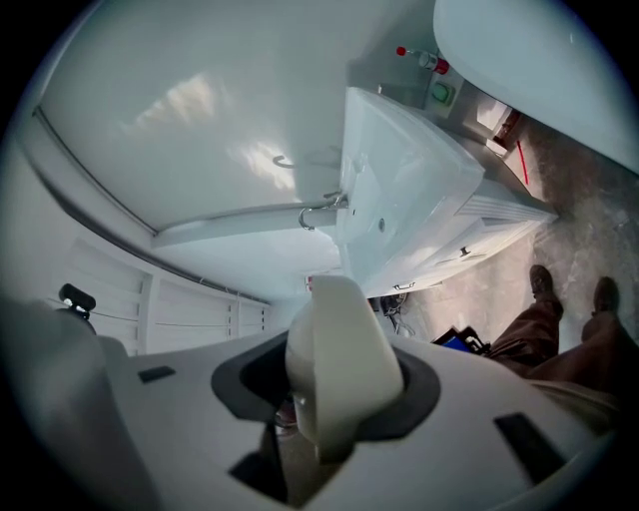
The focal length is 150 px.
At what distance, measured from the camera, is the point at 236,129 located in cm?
50.5

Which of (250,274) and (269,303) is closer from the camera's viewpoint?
(250,274)

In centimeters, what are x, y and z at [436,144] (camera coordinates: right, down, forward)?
(15.2, -14.8, 14.8)

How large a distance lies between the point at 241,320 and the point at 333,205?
3.296m

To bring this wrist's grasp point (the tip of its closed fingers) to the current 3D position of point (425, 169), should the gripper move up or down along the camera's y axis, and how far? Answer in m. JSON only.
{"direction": "up", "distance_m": 0.181}

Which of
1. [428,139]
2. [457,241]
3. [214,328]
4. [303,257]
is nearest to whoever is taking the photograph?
[428,139]

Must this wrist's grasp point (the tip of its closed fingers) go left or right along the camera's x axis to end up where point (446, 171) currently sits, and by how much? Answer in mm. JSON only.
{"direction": "right", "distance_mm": 161}

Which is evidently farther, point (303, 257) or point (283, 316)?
point (283, 316)

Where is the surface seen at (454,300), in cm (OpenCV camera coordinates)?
(99.5, 36.1, 91.1)

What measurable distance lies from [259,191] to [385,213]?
30.01 inches

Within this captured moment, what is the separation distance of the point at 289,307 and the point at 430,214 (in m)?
4.478

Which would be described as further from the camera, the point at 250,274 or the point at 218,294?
the point at 218,294

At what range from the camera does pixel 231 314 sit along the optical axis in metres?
2.732

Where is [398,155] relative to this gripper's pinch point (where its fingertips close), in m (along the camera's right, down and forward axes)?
(0.171, -0.270, 0.170)

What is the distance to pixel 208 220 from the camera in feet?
3.428

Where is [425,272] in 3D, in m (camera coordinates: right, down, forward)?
(0.419, 0.080, 0.553)

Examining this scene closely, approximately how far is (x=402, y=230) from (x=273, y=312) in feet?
15.398

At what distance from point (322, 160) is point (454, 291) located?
1.283m

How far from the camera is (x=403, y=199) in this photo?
27.6 centimetres

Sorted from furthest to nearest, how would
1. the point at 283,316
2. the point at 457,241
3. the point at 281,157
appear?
the point at 283,316 > the point at 281,157 > the point at 457,241

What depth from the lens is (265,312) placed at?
419.6 centimetres

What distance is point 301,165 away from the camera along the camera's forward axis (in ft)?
2.435

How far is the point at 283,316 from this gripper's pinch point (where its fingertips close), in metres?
4.589

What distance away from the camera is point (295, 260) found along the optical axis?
1589 mm

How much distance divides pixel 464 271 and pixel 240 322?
3623 millimetres

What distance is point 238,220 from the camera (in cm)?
105.3

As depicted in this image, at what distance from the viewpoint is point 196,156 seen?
0.562 m
